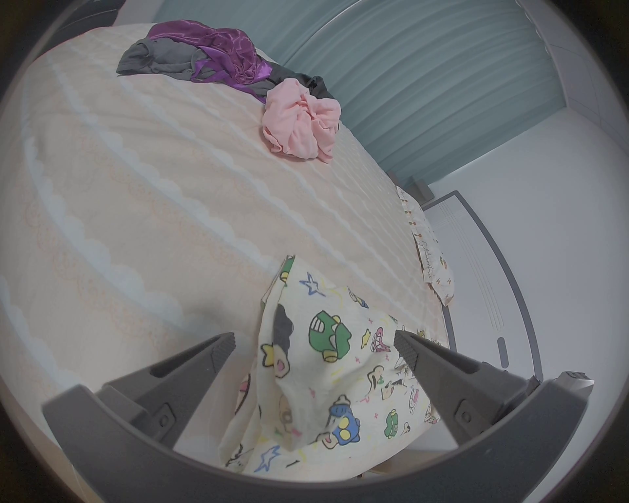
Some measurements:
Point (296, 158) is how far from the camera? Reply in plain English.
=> The image puts point (296, 158) at a depth of 28 centimeters.
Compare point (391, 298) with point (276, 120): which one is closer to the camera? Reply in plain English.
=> Checking point (391, 298) against point (276, 120), the one with less depth is point (276, 120).
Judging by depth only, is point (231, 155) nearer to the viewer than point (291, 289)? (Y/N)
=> N.
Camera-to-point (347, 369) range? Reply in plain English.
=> Point (347, 369) sits 14 centimeters from the camera.
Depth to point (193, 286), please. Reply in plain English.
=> In camera coordinates, point (193, 286) has a depth of 10 centimeters.
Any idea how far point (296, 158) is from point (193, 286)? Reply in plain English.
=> The real-world distance between point (296, 158) and point (193, 286) is approximately 26 centimeters.
